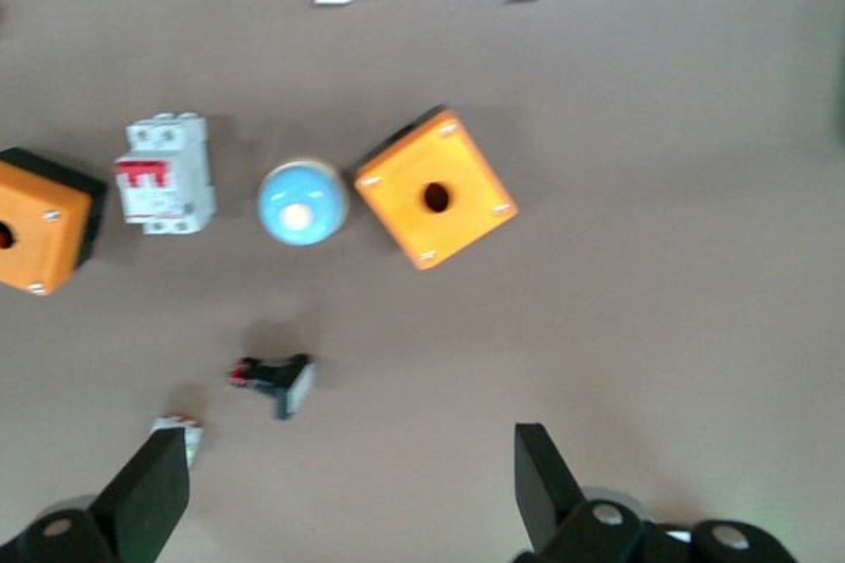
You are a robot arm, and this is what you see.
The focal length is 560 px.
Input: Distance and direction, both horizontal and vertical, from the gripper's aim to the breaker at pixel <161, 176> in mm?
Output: Left by 129 mm, up by 73 mm.
